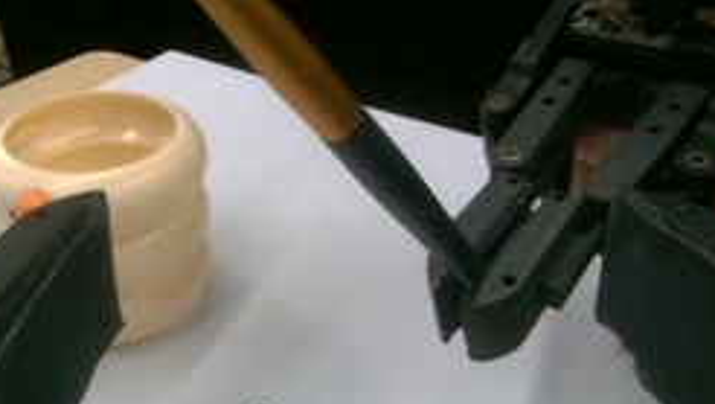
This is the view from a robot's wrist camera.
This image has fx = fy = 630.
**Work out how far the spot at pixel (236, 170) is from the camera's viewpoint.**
About 44.4 centimetres.

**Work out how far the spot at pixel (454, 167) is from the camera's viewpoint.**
About 47.2 centimetres.

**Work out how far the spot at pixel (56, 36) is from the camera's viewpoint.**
About 139.9 centimetres.

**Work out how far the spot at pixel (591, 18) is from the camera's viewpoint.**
About 19.1 centimetres.

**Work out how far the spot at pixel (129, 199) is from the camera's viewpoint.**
About 25.6 centimetres.

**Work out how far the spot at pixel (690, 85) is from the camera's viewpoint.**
About 17.3 centimetres.

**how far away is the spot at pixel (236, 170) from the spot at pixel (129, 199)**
About 19.0 centimetres.

